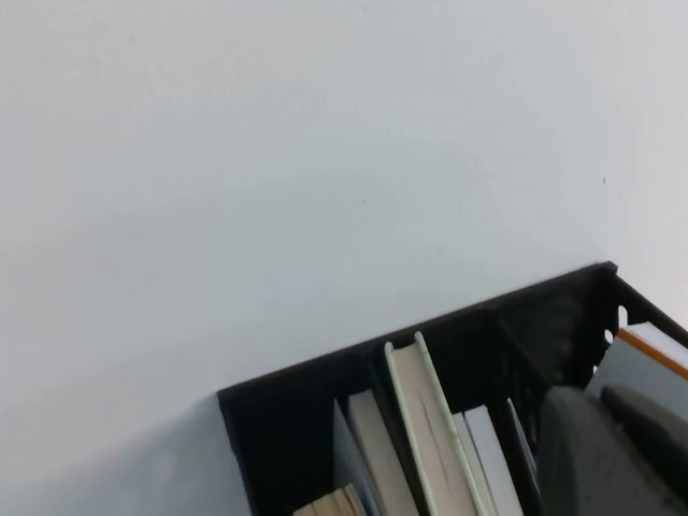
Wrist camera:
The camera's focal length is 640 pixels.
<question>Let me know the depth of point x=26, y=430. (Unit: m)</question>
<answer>0.329</answer>
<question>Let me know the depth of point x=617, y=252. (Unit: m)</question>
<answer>0.403</answer>
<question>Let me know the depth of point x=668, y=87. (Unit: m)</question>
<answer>0.342</answer>
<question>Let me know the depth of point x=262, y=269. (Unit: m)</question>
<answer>0.319</answer>
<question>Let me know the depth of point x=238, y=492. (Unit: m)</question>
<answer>0.419</answer>
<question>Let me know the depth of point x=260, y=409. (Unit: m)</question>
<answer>0.362</answer>
